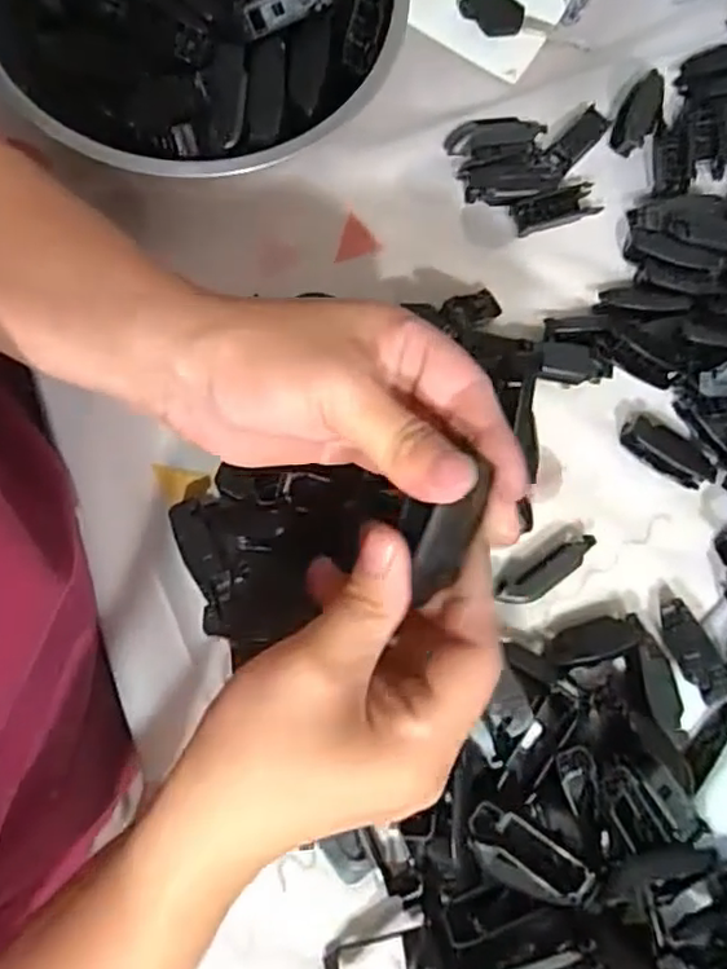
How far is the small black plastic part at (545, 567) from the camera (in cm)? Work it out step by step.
Edge pixels: (501, 602), (591, 535)
Real size ≈ 5.5 cm
Apparent size = √((591 - 501)² + (602 - 535)²) = 112 px
Focal length ≈ 740 px
Distance from the camera = focal length · real size / apparent size = 740 · 5.5 / 112 = 36.3 cm
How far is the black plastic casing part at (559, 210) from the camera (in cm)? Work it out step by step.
Edge pixels: (513, 223), (591, 193)
Real size ≈ 4.5 cm
Apparent size = √((591 - 513)² + (223 - 193)²) = 84 px
Distance from the camera = focal length · real size / apparent size = 740 · 4.5 / 84 = 39.6 cm
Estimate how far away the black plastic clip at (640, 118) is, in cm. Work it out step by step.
Edge pixels: (658, 70), (621, 155)
Real size ≈ 5.3 cm
Apparent size = √((658 - 621)² + (155 - 70)²) = 93 px
Distance from the camera = focal length · real size / apparent size = 740 · 5.3 / 93 = 42.2 cm
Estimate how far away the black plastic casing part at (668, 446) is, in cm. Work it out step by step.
Edge pixels: (623, 423), (714, 481)
Real size ≈ 5.7 cm
Apparent size = √((714 - 623)² + (481 - 423)²) = 108 px
Distance from the camera = focal length · real size / apparent size = 740 · 5.7 / 108 = 39.1 cm
